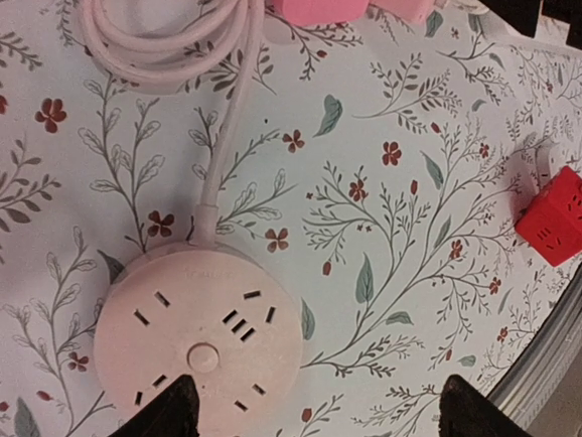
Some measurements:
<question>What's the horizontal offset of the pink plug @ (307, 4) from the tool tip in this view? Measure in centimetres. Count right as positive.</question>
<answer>-0.7</answer>
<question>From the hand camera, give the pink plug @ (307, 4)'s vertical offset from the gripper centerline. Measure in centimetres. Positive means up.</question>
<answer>+12.3</answer>
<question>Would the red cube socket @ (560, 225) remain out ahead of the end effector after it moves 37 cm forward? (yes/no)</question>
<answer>no</answer>
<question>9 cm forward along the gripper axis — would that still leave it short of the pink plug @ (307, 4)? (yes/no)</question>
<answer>yes</answer>
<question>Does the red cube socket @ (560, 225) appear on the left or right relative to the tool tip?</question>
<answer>right</answer>
